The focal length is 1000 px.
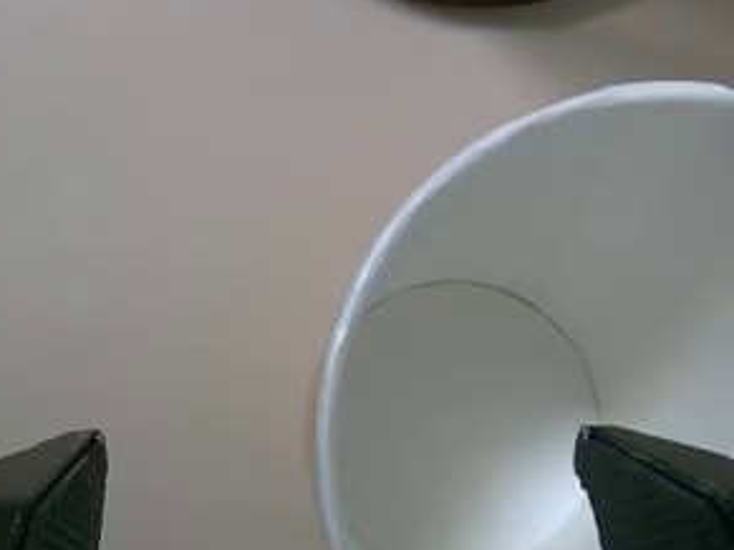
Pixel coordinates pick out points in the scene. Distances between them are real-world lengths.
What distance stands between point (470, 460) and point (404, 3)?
8.8 centimetres

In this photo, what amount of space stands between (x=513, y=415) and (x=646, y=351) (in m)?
0.027

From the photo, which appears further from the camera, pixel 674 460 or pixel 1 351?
pixel 1 351

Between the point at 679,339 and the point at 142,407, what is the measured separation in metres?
0.094

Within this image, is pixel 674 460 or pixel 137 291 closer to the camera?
pixel 674 460

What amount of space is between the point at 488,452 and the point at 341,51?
81mm

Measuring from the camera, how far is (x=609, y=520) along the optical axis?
10.0 cm

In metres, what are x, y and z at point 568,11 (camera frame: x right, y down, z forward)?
(0.038, -0.051, 0.204)

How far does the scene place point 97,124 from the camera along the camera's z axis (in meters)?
0.185

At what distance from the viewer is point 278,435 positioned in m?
0.185

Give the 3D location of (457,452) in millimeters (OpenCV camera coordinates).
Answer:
(17, 33, 188)

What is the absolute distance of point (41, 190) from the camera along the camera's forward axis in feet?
0.596

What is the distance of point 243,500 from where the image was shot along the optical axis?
18.2 cm

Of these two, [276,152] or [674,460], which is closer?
[674,460]

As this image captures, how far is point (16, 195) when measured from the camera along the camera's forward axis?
0.592 feet

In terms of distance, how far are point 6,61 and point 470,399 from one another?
4.23 inches

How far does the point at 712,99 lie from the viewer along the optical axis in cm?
12.2

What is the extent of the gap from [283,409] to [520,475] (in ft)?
0.152

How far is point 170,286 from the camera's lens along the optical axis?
18.5 cm

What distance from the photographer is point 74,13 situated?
187 mm

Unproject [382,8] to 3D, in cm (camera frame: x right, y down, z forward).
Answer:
(0.2, -5.1, 19.8)
